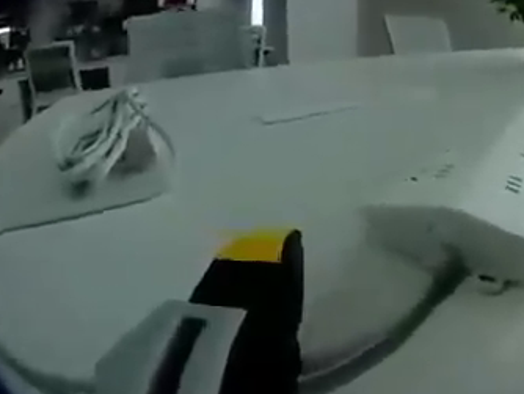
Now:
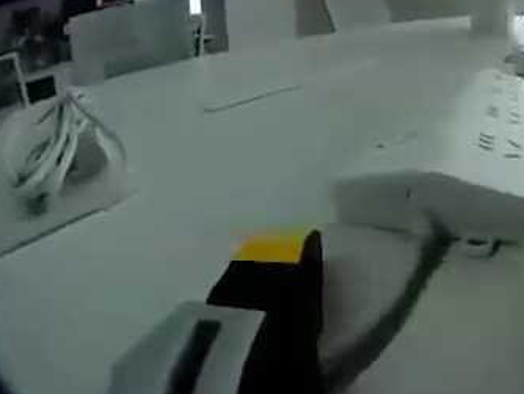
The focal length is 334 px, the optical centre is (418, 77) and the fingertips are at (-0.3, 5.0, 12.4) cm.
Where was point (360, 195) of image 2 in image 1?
[384, 224]
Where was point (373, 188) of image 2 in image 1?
[398, 218]
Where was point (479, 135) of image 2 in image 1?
[508, 177]
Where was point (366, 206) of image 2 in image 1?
[389, 235]
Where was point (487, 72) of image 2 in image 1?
out of view
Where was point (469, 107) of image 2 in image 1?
[506, 147]
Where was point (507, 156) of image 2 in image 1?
out of view
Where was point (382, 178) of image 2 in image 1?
[407, 210]
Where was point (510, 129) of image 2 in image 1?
out of view
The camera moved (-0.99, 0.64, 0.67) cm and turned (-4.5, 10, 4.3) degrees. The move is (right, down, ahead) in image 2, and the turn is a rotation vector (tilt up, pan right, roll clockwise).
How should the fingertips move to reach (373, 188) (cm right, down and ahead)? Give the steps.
In image 1: (398, 218)
Lens distortion: too large to triangulate
Estimated depth ≈ 13.3 cm
Right of the camera ≈ -1.9 cm
Down from the camera ≈ 4.6 cm
Offset = (right, down, depth) − fingertips = (-1.9, 4.6, 13.3) − (-0.3, 5.0, 12.4) = (-1.6, -0.4, 0.9) cm
Between the fingers? maybe
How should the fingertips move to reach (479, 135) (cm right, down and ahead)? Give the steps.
In image 1: (508, 177)
Lens distortion: too large to triangulate
Estimated depth ≈ 16.0 cm
Right of the camera = (x − centre x) × depth / focal length = (479 − 418) × 16.0 / 334 = 2.9 cm
Down from the camera = (y − centre y) × depth / focal length = (135 − 77) × 16.0 / 334 = 2.8 cm
Offset = (right, down, depth) − fingertips = (2.9, 2.8, 16.0) − (-0.3, 5.0, 12.4) = (3.2, -2.2, 3.6) cm
Between the fingers? no
